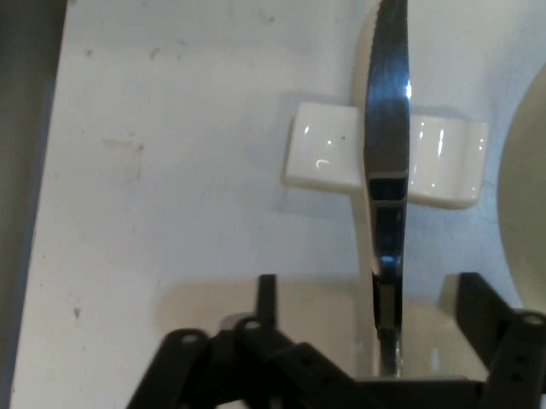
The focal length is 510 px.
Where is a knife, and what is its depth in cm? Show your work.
Pixel: (389, 163)
Opposite edges: (367, 188), (407, 188)
Span in pixels = 407 - 367 = 40 px
True span ≈ 1.4 cm
Depth = focal length × true span / span in pixels = 510 × 1.4 / 40 = 17.9 cm
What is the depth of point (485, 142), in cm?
18.9
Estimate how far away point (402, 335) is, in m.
0.203
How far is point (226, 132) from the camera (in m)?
0.224
